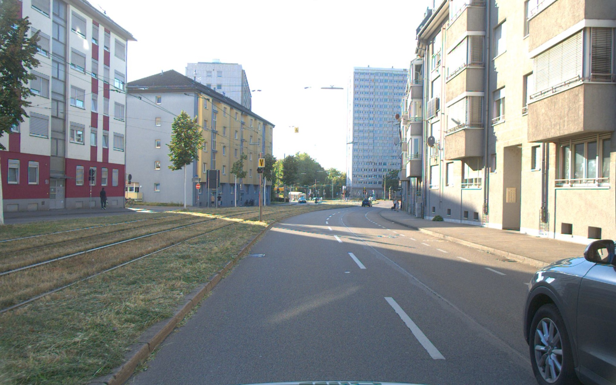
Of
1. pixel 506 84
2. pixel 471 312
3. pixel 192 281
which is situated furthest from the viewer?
pixel 506 84

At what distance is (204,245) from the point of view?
13361 millimetres

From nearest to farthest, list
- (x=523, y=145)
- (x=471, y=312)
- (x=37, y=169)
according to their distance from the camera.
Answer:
(x=471, y=312) < (x=523, y=145) < (x=37, y=169)

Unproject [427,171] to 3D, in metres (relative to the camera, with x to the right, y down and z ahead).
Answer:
(7.88, -1.19, 35.67)

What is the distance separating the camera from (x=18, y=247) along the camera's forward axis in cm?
1285

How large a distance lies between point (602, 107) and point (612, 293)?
498 inches

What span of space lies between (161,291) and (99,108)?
42194 millimetres

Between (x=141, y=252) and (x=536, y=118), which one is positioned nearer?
(x=141, y=252)

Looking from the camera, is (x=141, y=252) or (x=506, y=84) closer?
(x=141, y=252)

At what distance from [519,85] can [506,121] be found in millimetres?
1788

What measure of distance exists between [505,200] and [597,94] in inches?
332

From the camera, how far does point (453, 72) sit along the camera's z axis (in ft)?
87.9

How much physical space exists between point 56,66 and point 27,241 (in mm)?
29849

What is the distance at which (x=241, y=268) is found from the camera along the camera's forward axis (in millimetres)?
10599

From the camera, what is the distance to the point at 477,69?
24529 millimetres

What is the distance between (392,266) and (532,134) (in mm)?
9081

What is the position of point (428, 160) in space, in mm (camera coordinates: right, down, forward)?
(7900, -1883, 35547)

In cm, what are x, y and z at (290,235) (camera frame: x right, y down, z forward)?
(-82, 159, 1876)

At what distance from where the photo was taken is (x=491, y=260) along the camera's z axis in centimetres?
1248

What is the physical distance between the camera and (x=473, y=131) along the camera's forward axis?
2452cm

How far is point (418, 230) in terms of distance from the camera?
23.2 m

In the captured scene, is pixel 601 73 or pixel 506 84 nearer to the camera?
pixel 601 73

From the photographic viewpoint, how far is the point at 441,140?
32.0m
